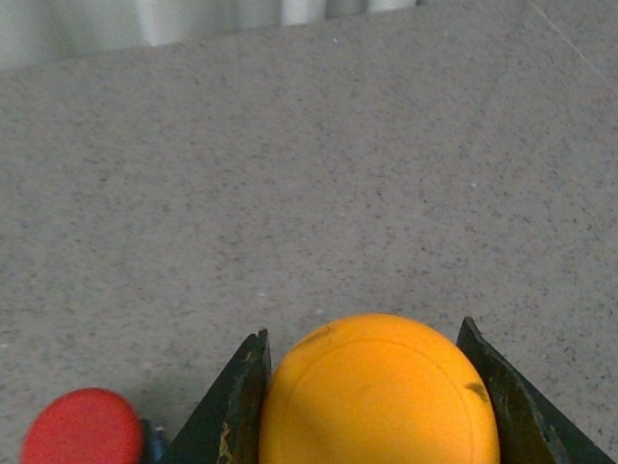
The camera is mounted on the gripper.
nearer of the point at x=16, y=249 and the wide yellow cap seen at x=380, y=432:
the wide yellow cap seen at x=380, y=432
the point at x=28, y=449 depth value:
161 millimeters
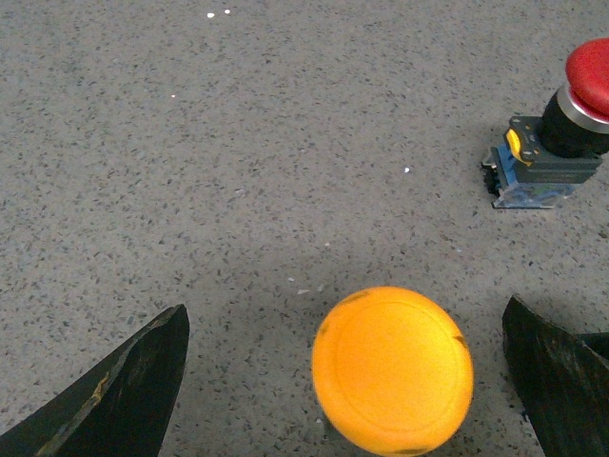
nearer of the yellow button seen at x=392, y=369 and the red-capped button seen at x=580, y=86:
the yellow button
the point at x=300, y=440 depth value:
140 millimeters
